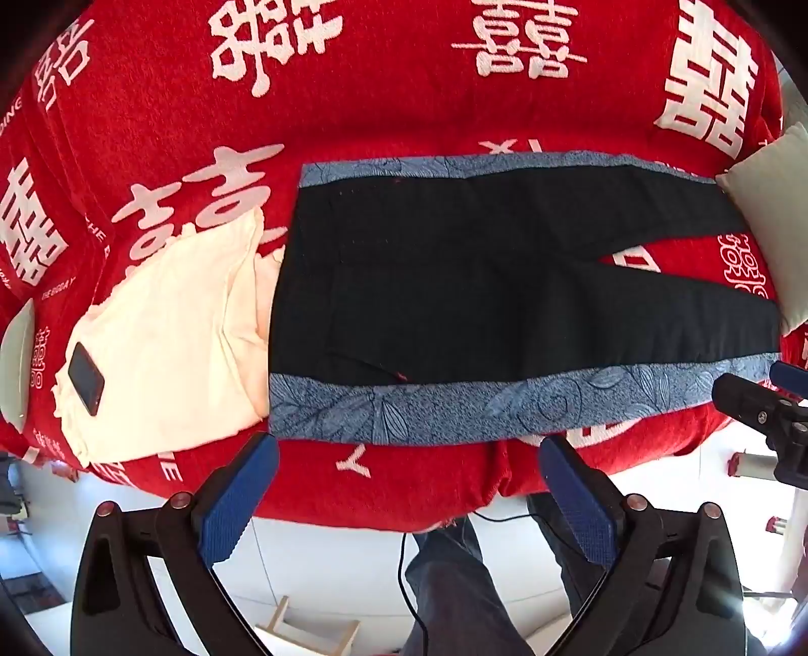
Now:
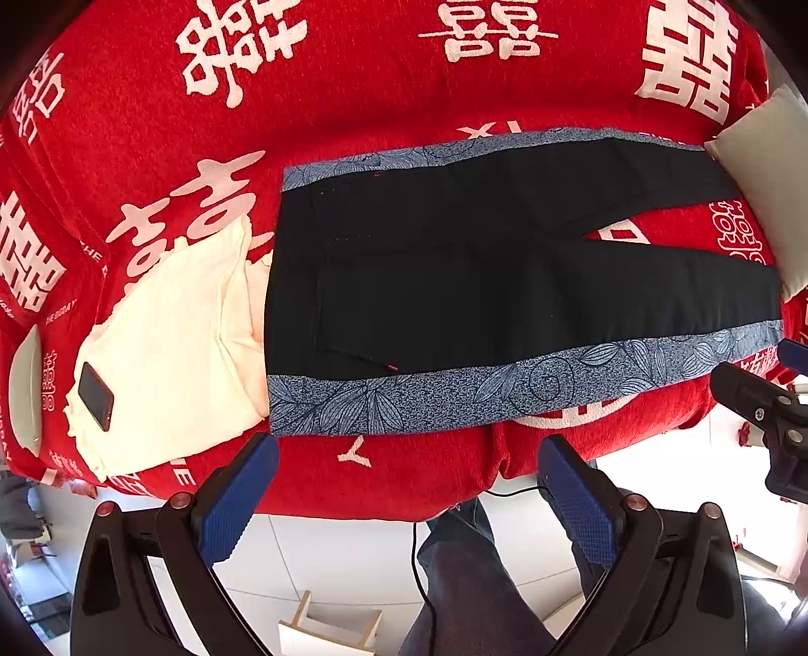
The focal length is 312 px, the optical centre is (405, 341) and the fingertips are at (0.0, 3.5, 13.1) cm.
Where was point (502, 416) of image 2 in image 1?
[509, 433]
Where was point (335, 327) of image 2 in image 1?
[346, 331]
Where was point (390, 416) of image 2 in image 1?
[396, 426]
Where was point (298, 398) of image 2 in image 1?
[300, 401]
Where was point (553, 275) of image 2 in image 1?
[568, 296]
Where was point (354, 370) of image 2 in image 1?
[362, 376]
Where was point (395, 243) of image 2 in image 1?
[413, 251]
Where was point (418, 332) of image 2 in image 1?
[431, 342]
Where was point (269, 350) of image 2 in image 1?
[274, 348]
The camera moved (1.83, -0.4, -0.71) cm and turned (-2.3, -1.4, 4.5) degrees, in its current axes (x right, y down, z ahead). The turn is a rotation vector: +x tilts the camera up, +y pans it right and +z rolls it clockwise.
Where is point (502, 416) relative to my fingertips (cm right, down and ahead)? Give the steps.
Match in image 1: (509, 433)
Lens distortion: too large to triangulate
Estimated depth ≈ 28.7 cm
Right of the camera ≈ 9.5 cm
Down from the camera ≈ 7.3 cm
From the fingertips = (right, down, depth) - fingertips = (9.5, 7.3, 28.7) - (0.0, 3.5, 13.1) = (9.5, 3.8, 15.6) cm
Between the fingers? no
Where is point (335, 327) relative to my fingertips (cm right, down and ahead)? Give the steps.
Match in image 1: (346, 331)
Lens distortion: small
Without the rotation = (346, 331) rotated by (2.3, 1.4, -4.5) degrees = (353, 323)
Shift in x = 353 - 335 = 18 px
Pixels from centre = 353 - 405 = -52 px
Depth = (focal length × move right - pixels from centre × move ahead) / shift = (312 × 1.83 - (-52) × (-0.71)) / 18 = (570.96 - 36.92) / 18 = 534.04 / 18 = 29.7 cm
Right of the camera = (x - centre x) × depth / focal length = (335 - 405) × 29.7 / 312 = -6.7 cm
Down from the camera = (y - centre y) × depth / focal length = (327 - 341) × 29.7 / 312 = -1.3 cm
From the fingertips = (right, down, depth) - fingertips = (-6.7, -1.3, 29.7) - (0.0, 3.5, 13.1) = (-6.7, -4.8, 16.6) cm
Between the fingers? no
